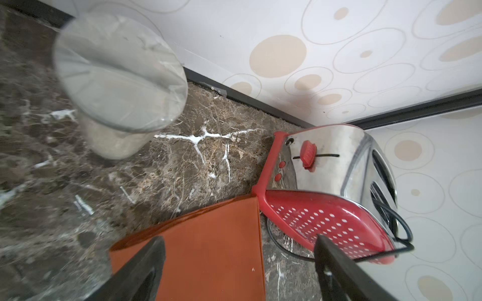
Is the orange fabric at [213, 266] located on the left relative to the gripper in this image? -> Yes.
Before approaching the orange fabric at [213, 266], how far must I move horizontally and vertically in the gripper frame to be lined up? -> 4.1 centimeters left, 19.1 centimeters down.
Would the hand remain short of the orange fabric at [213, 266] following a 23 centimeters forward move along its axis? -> No.
